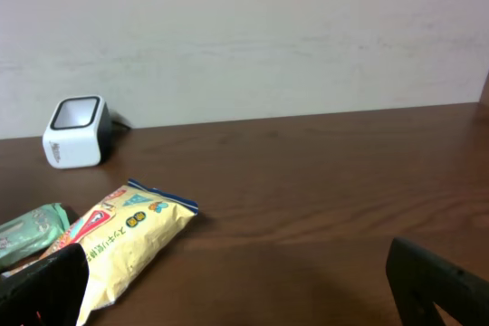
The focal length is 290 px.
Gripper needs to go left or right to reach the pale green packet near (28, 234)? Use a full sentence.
With the gripper as reference, the pale green packet near (28, 234) sits to the left.
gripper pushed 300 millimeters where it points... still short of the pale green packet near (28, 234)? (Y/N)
N.
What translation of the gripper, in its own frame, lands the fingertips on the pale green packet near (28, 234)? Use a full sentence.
Using the gripper's own axes, the move from the fingertips to the pale green packet near (28, 234) is 217 millimeters left, 127 millimeters down and 176 millimeters forward.
